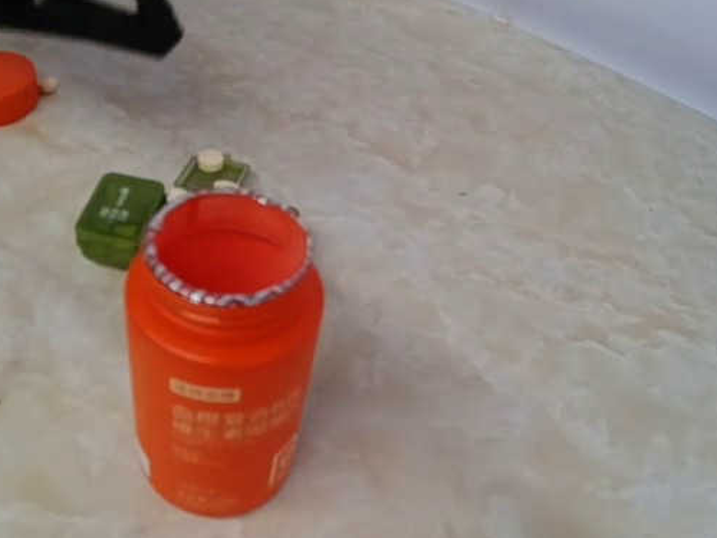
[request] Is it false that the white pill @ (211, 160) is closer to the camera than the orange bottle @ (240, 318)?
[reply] yes
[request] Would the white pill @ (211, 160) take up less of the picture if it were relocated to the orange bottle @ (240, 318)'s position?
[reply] no
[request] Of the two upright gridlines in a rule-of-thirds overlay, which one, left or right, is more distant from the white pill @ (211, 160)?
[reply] right
